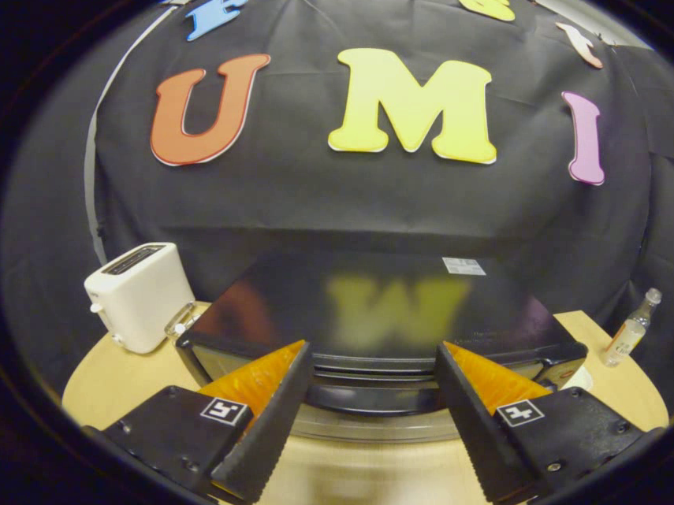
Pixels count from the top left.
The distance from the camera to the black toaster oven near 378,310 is 0.205 m.
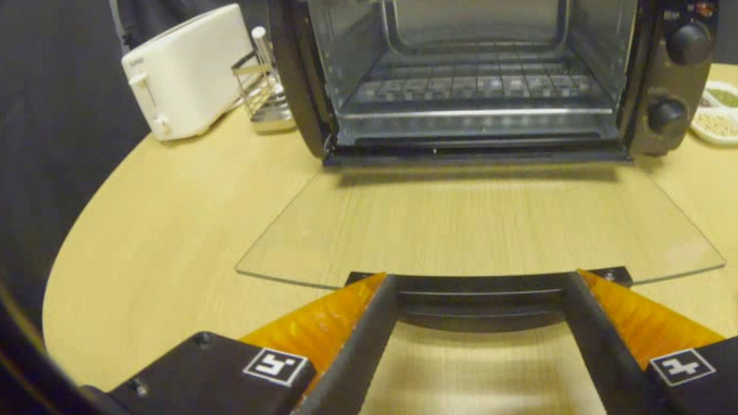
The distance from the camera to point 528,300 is 0.145 m.
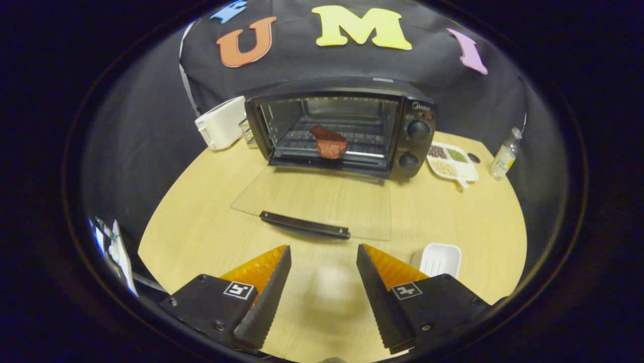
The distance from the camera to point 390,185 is 0.323 m.
